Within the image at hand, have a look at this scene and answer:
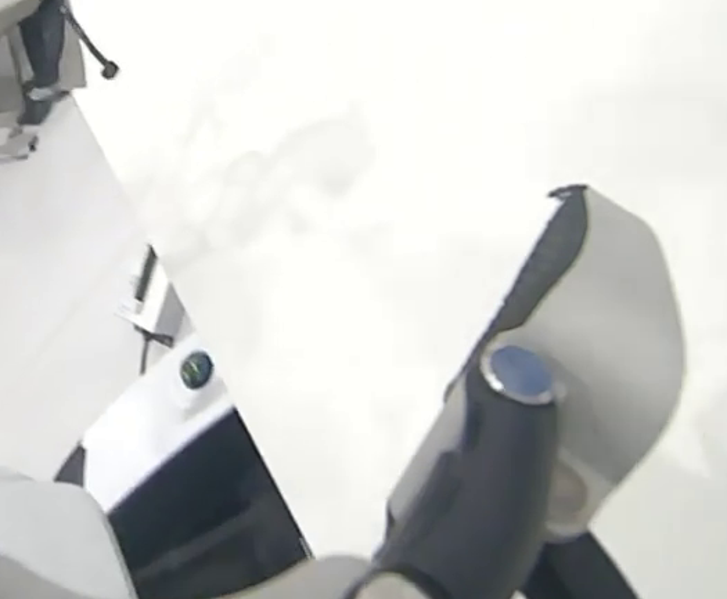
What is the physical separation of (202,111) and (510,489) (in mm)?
358

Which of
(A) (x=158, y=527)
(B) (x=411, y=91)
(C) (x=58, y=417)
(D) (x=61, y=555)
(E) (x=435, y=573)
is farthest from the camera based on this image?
(C) (x=58, y=417)

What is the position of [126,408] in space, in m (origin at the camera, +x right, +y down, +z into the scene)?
(-0.339, 0.158, 0.881)

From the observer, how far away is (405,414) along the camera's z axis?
294 millimetres

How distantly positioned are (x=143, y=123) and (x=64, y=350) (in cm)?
133.5

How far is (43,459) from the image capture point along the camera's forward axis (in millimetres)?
1571

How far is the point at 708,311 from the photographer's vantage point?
0.25 metres

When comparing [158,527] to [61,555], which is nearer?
[61,555]

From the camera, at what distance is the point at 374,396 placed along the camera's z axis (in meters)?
0.30

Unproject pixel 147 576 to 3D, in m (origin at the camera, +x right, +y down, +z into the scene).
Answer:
(-0.273, 0.346, 0.800)

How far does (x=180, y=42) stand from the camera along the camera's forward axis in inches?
16.09

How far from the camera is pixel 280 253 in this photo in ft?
1.11

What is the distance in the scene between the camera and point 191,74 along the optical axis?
396mm

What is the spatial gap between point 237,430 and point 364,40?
541mm

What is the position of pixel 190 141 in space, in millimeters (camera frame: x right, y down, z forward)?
(-110, -103, 386)

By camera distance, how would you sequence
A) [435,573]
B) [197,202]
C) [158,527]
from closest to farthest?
1. [435,573]
2. [197,202]
3. [158,527]

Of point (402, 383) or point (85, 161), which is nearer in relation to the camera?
point (402, 383)

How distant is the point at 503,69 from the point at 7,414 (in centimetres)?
180.9

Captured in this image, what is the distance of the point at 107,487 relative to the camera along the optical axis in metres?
0.83

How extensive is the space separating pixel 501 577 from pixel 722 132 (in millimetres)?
229

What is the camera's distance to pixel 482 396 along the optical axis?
0.272ft

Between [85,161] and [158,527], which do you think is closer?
[158,527]

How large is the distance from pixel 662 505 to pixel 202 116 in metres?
0.29
